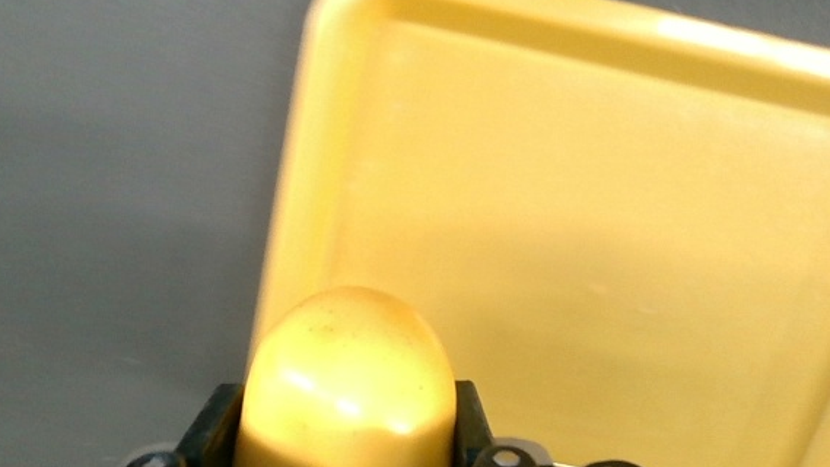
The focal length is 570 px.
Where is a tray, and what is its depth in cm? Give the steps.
Pixel: (597, 184)
Edge pixels: (541, 442), (640, 8)
Size in the image = √((640 − 541)² + (442 − 8)²) = 445 px
Physical size ≈ 22.8 cm
Distance = focal length × physical size / size in the image = 570 × 22.8 / 445 = 29.2 cm
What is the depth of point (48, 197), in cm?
29.3
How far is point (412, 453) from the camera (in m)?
0.137
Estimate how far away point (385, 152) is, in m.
0.281
